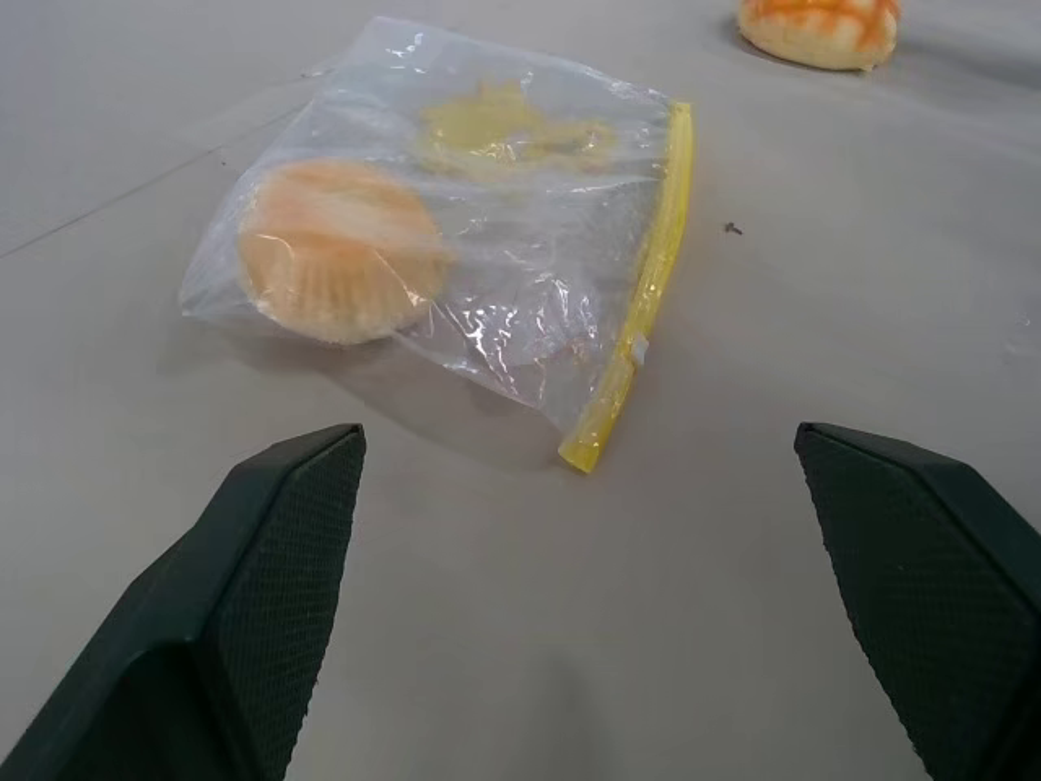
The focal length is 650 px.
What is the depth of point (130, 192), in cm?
23.9
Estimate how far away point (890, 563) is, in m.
0.077
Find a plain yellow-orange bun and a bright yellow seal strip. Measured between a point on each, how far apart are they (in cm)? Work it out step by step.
Plain yellow-orange bun: pixel (342, 251), depth: about 18.1 cm
Bright yellow seal strip: pixel (583, 446), depth: about 16.9 cm
Difference in the image plane: about 8.6 cm
Depth difference = 18.1 - 16.9 = 1.2 cm
Total distance = sqrt(difference in the image plane^2 + depth difference^2) = sqrt(8.6^2 + 1.2^2) = 8.7 cm
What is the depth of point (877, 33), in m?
0.332
